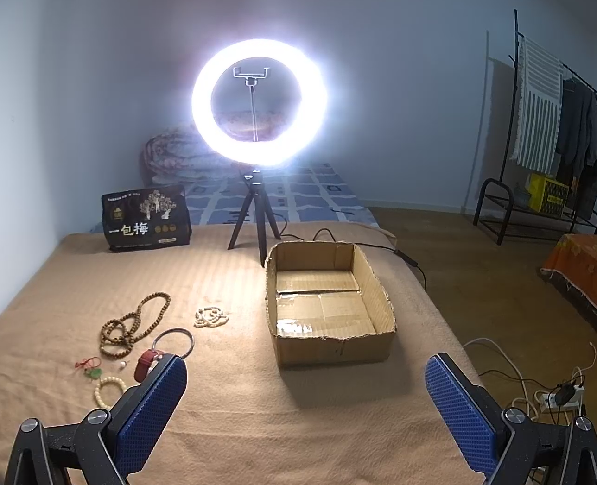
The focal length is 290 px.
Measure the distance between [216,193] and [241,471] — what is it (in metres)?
1.026

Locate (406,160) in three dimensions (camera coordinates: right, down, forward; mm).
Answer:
(738, -587, 1828)

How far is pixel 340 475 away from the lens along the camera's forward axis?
0.728 ft

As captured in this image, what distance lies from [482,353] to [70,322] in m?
1.133

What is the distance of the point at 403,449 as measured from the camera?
0.245 m

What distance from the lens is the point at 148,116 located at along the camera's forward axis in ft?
4.092

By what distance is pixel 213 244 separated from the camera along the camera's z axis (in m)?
0.690

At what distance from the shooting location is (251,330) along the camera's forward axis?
0.425 meters

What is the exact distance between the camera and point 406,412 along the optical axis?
0.954ft

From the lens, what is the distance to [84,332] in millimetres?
384

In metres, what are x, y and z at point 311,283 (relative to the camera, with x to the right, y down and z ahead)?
(0.024, 0.077, 0.533)

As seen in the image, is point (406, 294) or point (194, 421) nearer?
point (194, 421)

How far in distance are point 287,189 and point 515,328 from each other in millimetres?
1098

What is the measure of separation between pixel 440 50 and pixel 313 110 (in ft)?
5.597

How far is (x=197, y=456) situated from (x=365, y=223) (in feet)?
2.478

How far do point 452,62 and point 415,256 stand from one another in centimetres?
143.5

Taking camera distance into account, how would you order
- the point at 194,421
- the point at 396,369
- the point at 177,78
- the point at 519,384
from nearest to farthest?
the point at 194,421 → the point at 396,369 → the point at 519,384 → the point at 177,78

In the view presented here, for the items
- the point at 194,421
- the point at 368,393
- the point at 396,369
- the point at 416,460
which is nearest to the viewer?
the point at 416,460

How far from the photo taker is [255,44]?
17.58 inches

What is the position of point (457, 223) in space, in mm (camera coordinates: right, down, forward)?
(1126, -156, 1811)

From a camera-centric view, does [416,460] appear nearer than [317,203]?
Yes

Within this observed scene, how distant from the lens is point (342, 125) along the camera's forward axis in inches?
67.18

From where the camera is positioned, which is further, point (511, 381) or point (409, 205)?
point (409, 205)
